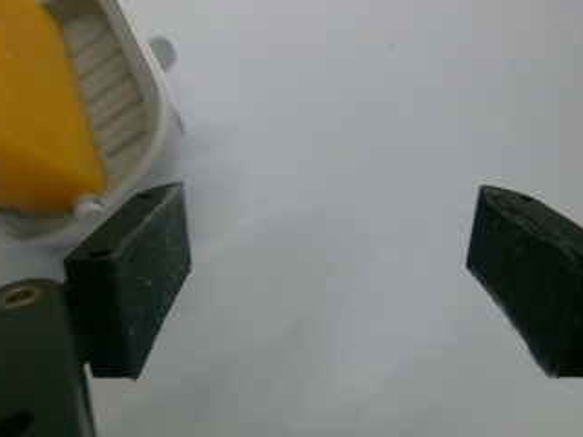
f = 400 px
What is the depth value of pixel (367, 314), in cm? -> Around 18.9 cm.
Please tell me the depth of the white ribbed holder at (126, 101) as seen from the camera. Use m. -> Around 0.180 m.
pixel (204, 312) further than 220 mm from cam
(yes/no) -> No.
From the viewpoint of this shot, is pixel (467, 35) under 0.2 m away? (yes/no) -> No.
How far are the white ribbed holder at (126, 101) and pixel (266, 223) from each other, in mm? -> Around 87 mm.
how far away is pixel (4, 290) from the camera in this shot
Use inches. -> Around 2.9 in.
